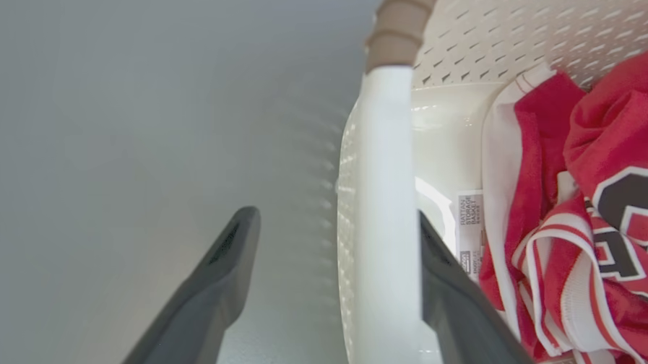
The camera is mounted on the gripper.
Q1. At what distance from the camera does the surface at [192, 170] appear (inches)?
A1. 8.0 inches.

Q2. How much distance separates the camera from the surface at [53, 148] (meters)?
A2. 0.194 meters.

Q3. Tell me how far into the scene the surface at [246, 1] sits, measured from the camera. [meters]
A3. 0.208 meters.

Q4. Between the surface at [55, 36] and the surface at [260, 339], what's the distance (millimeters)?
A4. 210 millimeters.

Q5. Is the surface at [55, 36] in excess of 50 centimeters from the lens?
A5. No.

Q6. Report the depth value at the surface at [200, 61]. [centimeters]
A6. 20.4 centimeters.

